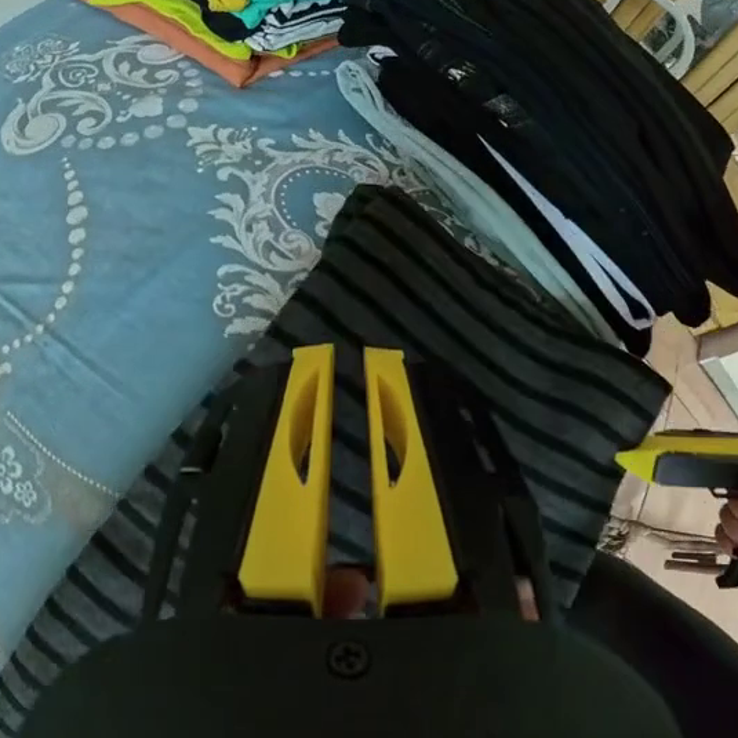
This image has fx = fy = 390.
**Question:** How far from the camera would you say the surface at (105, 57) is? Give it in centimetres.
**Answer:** 31.5 cm

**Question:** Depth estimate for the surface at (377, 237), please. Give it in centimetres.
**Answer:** 28.8 cm

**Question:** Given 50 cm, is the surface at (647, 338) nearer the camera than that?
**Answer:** Yes

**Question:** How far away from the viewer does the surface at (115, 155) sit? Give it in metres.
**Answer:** 0.292 m

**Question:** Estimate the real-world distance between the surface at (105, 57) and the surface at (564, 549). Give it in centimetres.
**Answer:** 71.4 cm

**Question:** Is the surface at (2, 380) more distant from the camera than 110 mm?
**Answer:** Yes

